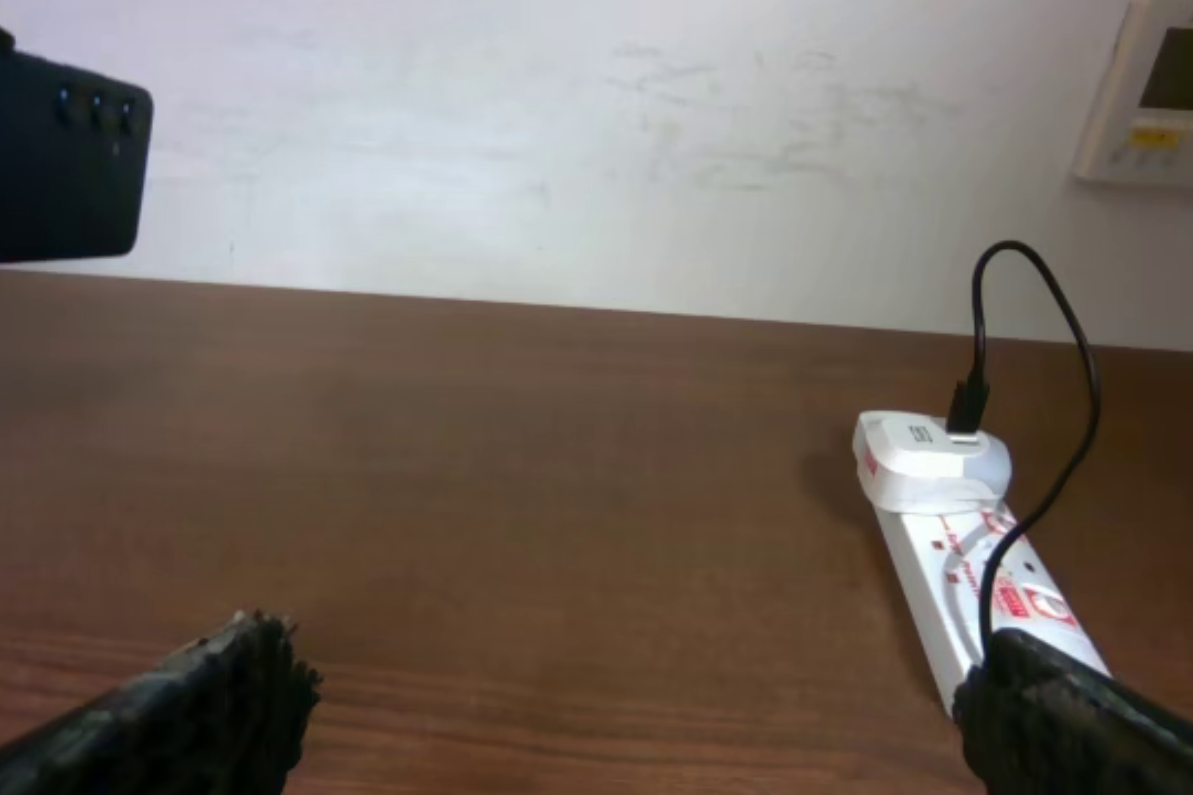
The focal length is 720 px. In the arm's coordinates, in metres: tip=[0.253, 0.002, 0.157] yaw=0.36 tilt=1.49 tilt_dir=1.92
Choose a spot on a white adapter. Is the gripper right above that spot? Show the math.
White adapter: pixel (935, 478)
Where the gripper would land: below the picture
Gap right in the picture ~ 0.149 m
Gap up in the picture ~ 0.220 m
Picture right, in the arm's axes = (cos(yaw), sin(yaw)) = (cos(0.36), sin(0.36)) = (0.936, 0.352)
Picture up, in the arm's axes = (-sin(yaw), cos(yaw)) = (-0.352, 0.936)
Move = gap right * picture right + gap up * picture up = 0.149 * (0.936, 0.352) + 0.220 * (-0.352, 0.936) = (0.062, 0.258) m
Target = tip + move = (0.253, 0.002) + (0.062, 0.258) = (0.315, 0.260) m
Distance to move = sqrt(0.062**2 + 0.258**2) = 0.265 m
Lined up (within 0.02 m)? 0.265 >= 0.02, so no
